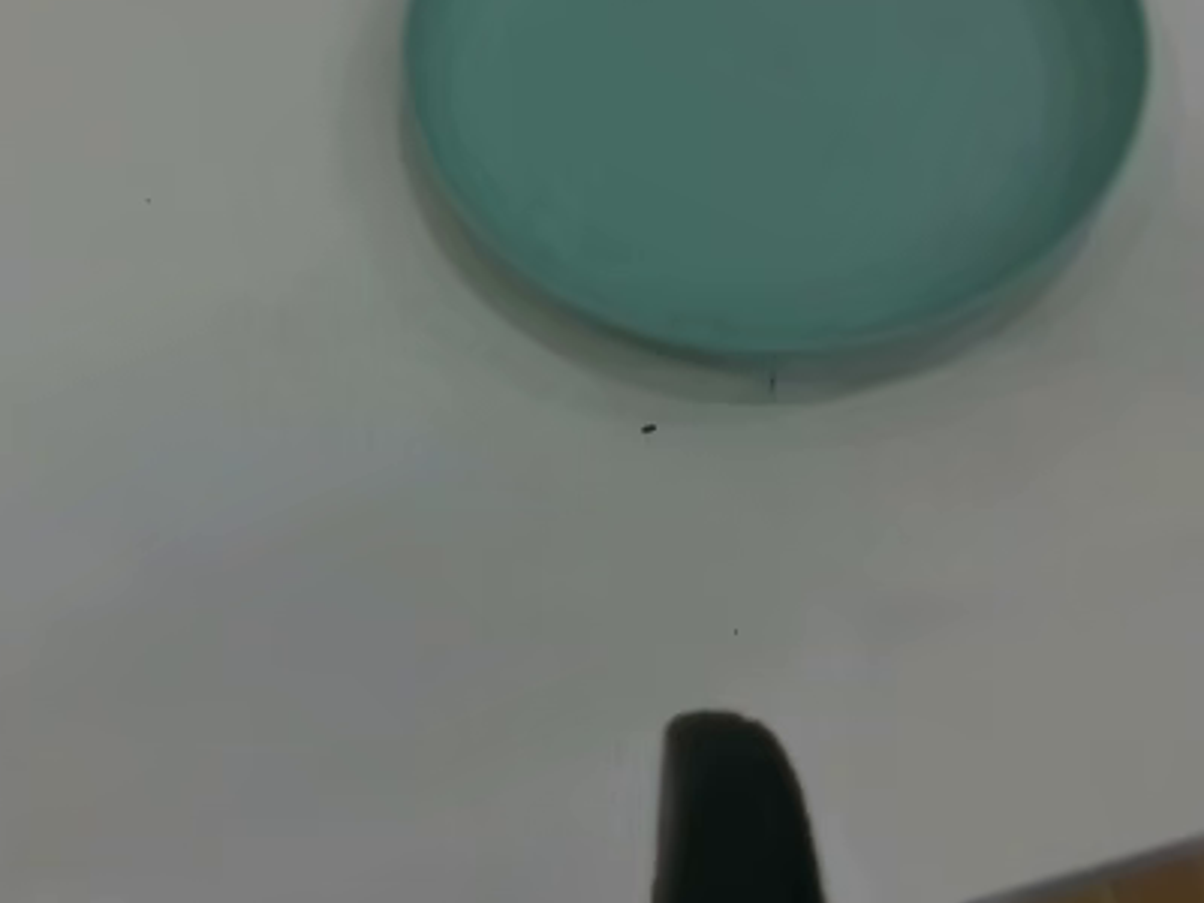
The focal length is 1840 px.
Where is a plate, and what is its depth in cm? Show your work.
Pixel: (775, 58)
Edges: (404, 64), (1148, 64)
Span in pixels = 1148 - 404 = 744 px
Actual span ≈ 19.9 cm
Distance = focal length * actual span / span in pixels = 1840 * 19.9 / 744 = 49.2 cm
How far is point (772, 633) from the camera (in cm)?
44.9
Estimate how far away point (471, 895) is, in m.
0.428
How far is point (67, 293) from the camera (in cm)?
51.2
